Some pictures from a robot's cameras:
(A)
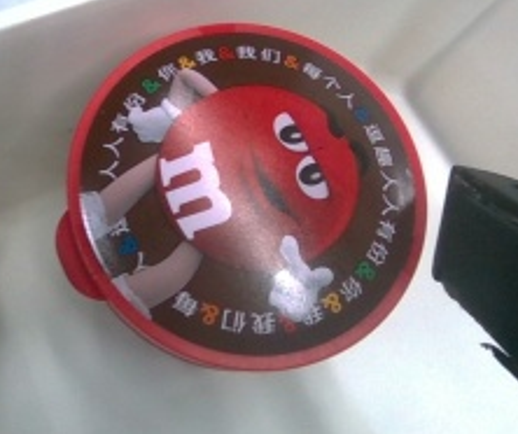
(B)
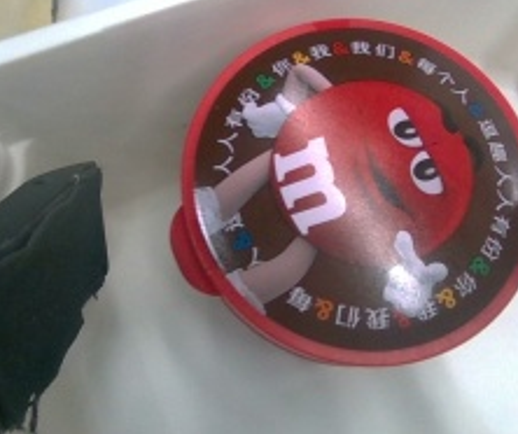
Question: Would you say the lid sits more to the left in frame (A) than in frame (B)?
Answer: yes

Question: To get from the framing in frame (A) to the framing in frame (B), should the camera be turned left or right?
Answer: left

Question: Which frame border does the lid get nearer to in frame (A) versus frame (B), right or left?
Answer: left

